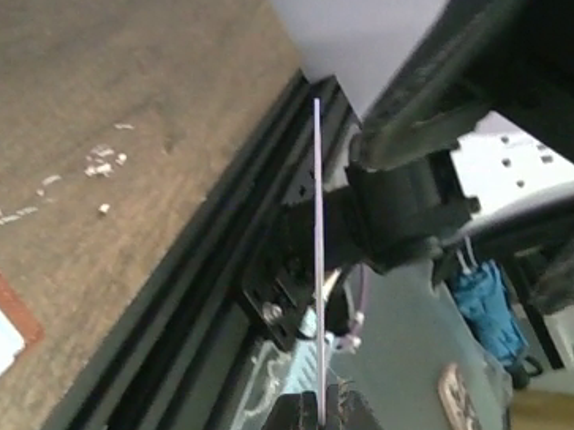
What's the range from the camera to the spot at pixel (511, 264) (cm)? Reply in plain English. The depth at the spot at pixel (511, 264) is 89.7 cm.
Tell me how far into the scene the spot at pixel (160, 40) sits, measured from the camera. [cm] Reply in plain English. From the look of it, the spot at pixel (160, 40) is 46.6 cm from the camera.
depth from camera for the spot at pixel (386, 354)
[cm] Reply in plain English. The distance from the camera to the spot at pixel (386, 354) is 62.0 cm.
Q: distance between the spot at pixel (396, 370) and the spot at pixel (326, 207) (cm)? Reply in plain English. A straight line from the spot at pixel (396, 370) to the spot at pixel (326, 207) would be 22.9 cm long.
